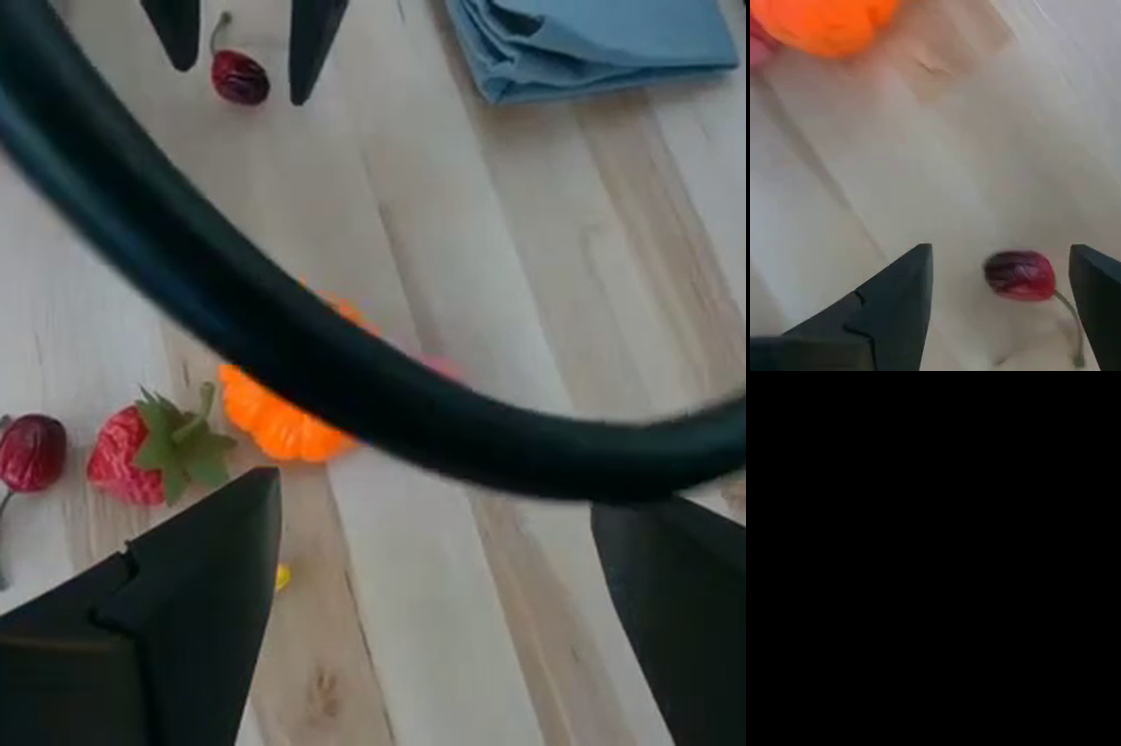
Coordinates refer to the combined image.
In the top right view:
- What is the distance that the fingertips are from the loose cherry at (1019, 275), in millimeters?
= 6
